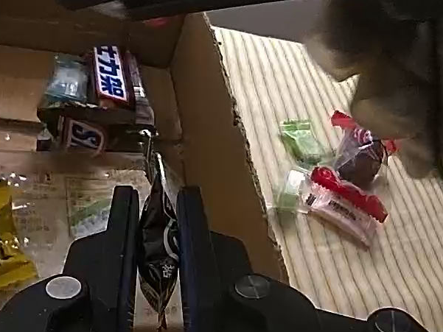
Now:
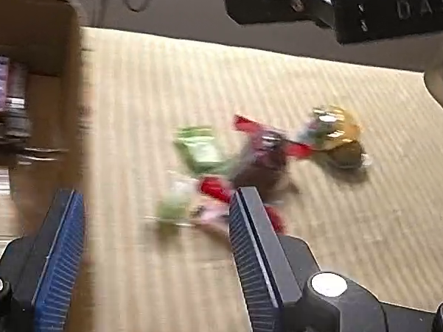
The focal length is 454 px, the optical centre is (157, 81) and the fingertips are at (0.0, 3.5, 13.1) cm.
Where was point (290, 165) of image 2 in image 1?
[385, 158]
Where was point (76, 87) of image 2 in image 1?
[209, 79]
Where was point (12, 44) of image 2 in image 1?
[114, 33]
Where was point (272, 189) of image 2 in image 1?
[372, 179]
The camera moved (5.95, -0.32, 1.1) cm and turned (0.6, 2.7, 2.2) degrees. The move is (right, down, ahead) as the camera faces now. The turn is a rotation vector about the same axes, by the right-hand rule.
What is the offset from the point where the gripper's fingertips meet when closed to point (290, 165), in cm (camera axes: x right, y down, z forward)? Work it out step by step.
In image 1: (385, 158)
Lens distortion: too large to triangulate
Depth by eye ≈ 29.9 cm
Right of the camera ≈ 9.1 cm
Down from the camera ≈ 5.8 cm
Offset = (right, down, depth) - fingertips = (9.1, 5.8, 29.9) - (0.0, 3.5, 13.1) = (9.1, 2.3, 16.8) cm
Between the fingers? no
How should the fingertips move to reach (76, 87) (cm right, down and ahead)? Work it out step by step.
In image 1: (209, 79)
Lens distortion: small
With the camera's turn undone = (209, 79) rotated by (-0.6, -2.7, -2.2) degrees = (187, 82)
Parallax in x = 187 - 76 = 111 px
Pixels from centre = 187 - 157 = 30 px
Depth = (focal length · move right - pixels from centre · move ahead) / parallax = (454 · 5.95 - 30 · 1.1) / 111 = (2701.3 - 33) / 111 = 2668.3 / 111 = 24.0 cm
Right of the camera = (x - centre x) · depth / focal length = (76 - 157) · 24.0 / 454 = -4.3 cm
Down from the camera = (y - centre y) · depth / focal length = (87 - 81) · 24.0 / 454 = 0.3 cm
Offset = (right, down, depth) - fingertips = (-4.3, 0.3, 24.0) - (0.0, 3.5, 13.1) = (-4.3, -3.2, 10.9) cm
Between the fingers? no
